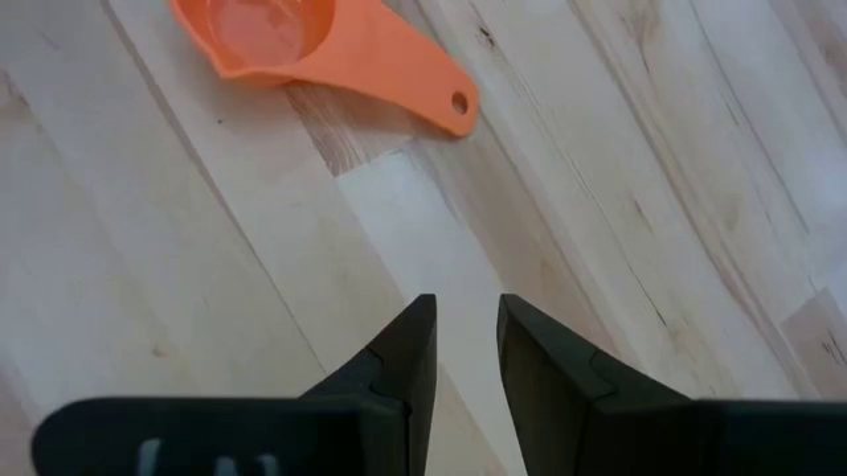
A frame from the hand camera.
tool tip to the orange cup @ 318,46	12.0 centimeters
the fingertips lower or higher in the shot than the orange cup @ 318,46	lower
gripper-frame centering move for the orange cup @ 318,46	left by 5.4 centimeters, then up by 6.8 centimeters
